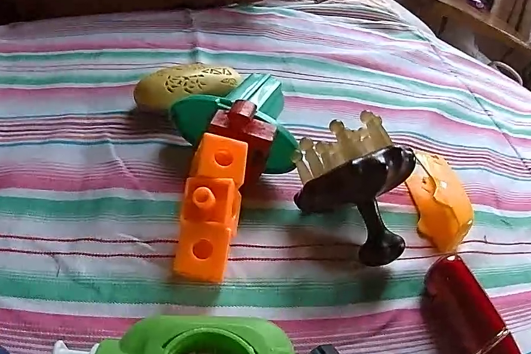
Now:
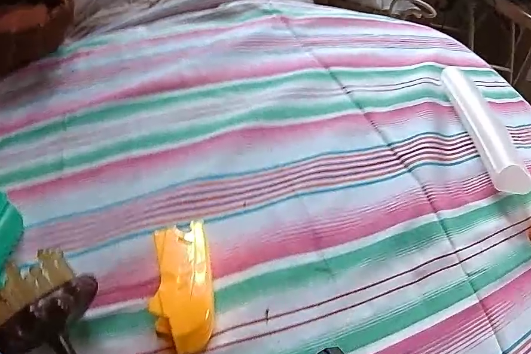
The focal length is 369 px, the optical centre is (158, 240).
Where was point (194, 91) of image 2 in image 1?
[386, 74]
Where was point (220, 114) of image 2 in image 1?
[412, 96]
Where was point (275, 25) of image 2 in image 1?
[428, 49]
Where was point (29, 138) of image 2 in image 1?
[249, 59]
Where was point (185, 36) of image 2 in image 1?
[361, 33]
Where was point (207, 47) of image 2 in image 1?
[383, 47]
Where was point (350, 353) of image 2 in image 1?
out of view
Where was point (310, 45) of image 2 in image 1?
[455, 72]
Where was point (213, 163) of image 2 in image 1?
[419, 127]
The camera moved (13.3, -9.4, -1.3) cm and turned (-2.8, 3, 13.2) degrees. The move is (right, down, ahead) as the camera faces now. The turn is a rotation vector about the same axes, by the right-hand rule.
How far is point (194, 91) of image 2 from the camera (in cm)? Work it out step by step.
Same point in image 1: (386, 74)
Lens distortion: too large to triangulate
Estimated depth ≈ 29.6 cm
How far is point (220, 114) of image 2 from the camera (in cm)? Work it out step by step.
Same point in image 1: (412, 96)
Lens distortion: too large to triangulate
Estimated depth ≈ 27.6 cm
